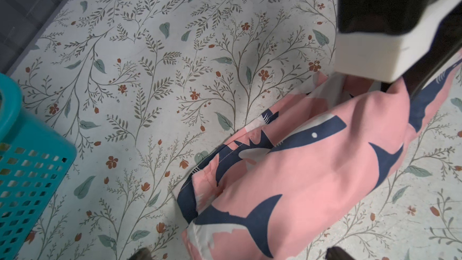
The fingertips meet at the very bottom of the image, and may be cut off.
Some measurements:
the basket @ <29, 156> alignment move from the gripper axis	216 millimetres to the left; 2 millimetres up
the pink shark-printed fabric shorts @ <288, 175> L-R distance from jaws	38 millimetres to the right
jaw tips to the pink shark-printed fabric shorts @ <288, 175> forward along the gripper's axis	51 millimetres
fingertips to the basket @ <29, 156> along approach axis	102 millimetres
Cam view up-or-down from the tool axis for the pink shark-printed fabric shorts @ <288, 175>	Up
